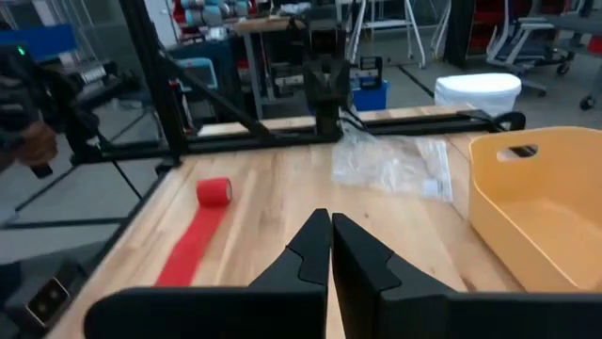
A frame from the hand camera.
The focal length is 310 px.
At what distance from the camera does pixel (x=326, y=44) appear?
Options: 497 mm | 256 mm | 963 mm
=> 497 mm
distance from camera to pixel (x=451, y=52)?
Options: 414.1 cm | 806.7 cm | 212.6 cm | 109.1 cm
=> 414.1 cm
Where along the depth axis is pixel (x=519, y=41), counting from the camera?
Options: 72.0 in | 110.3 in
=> 110.3 in
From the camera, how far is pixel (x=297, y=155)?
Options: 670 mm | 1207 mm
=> 670 mm
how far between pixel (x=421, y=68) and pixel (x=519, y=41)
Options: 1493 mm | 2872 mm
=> 1493 mm
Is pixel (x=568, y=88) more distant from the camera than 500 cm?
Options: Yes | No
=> No
